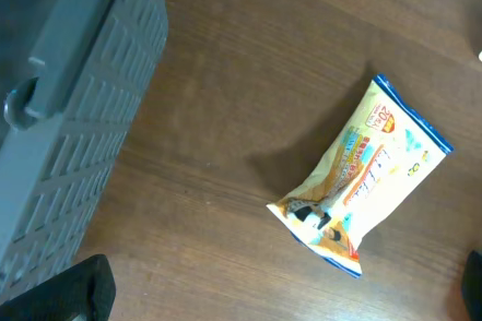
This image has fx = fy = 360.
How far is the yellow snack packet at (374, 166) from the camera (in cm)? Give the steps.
True size ≈ 20.5 cm
Edge pixels: (308, 246), (418, 115)
Apparent size = √((418 − 308)² + (246 − 115)²) = 171 px
Depth = focal length × true size ÷ apparent size = 360 × 20.5 ÷ 171 = 43.2 cm
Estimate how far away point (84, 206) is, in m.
0.320
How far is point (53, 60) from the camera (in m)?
0.135
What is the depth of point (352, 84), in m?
0.445
